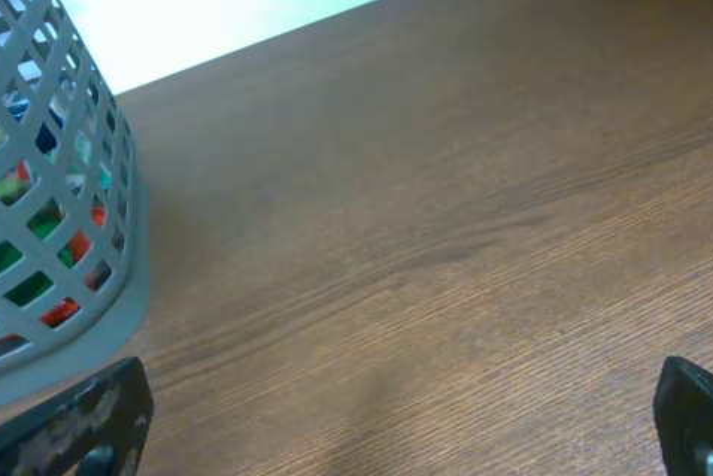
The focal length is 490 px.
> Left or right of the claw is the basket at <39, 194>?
Easy: left.
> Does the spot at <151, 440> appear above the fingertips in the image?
No.
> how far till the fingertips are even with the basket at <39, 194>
About 133 millimetres.
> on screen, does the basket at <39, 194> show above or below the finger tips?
In the frame, the basket at <39, 194> is above the finger tips.
